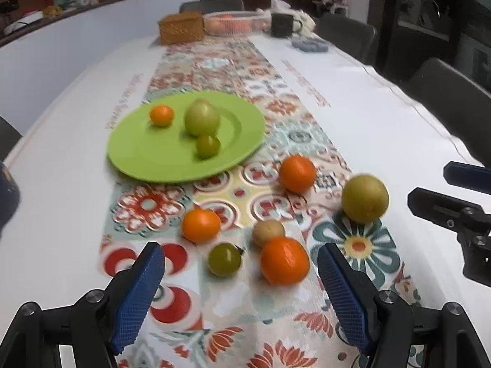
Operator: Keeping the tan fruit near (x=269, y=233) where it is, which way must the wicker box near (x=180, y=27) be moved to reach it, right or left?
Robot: right
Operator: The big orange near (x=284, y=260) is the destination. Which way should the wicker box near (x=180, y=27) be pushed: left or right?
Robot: right
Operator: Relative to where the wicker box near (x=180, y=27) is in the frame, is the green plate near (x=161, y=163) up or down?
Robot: down
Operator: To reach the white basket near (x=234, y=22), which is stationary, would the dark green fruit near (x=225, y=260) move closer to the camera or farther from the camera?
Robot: farther
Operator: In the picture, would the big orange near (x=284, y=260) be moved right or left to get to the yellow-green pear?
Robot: right
